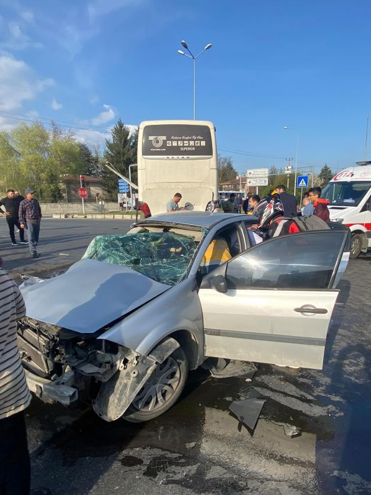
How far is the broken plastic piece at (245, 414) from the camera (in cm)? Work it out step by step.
Edge pixels: (228, 408), (263, 408)
True size ≈ 29.3 cm
Size in the image = 263 − 228 = 35 px
Focal length ≈ 350 px
Depth = focal length × true size / size in the image = 350 × 29.3 / 35 = 293.0 cm
